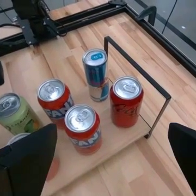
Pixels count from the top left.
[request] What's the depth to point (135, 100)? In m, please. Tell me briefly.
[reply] 0.325 m.
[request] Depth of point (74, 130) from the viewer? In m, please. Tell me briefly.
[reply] Somewhere near 0.295 m.
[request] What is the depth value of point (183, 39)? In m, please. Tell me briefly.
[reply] Roughly 1.900 m.
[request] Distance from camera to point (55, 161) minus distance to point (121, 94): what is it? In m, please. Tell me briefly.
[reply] 0.055 m, approximately.
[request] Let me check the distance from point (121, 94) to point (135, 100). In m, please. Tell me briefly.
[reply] About 0.028 m, straight-line.
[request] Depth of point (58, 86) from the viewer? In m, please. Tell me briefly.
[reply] 0.349 m.
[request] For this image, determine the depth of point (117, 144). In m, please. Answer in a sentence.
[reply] I'd say 0.399 m.
